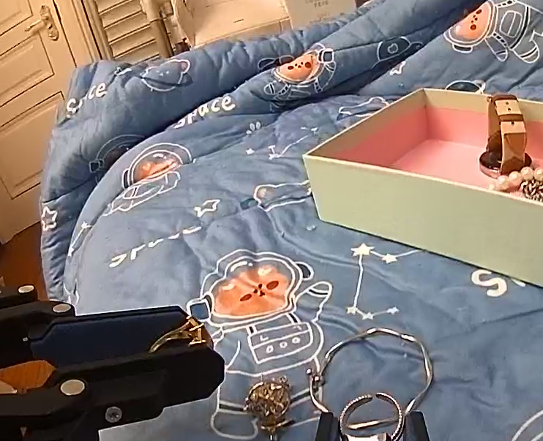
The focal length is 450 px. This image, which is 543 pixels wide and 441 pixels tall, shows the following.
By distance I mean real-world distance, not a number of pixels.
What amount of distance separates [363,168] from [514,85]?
0.263 metres

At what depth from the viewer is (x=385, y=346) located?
0.198 meters

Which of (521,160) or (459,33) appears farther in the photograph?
(459,33)

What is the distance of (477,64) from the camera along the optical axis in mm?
413

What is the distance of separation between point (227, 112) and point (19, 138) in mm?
2107

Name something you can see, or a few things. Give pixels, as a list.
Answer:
- silver ring [370, 434]
- silver bangle [374, 368]

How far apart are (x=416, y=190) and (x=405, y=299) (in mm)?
58

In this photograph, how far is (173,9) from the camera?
128.5 cm

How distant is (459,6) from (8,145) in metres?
2.334

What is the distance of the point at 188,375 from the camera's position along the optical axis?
12.9 centimetres

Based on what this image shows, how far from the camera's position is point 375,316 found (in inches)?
8.47

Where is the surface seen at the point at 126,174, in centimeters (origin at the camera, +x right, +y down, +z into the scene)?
(-15.3, -5.2, 45.7)

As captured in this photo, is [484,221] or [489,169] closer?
[484,221]

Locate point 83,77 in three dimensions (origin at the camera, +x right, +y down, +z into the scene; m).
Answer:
(-0.244, -0.187, 0.519)

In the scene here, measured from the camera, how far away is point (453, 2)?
0.438 metres

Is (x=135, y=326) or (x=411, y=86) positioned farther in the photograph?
(x=411, y=86)

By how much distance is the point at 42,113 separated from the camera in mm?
2085

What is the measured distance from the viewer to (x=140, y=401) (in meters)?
0.112
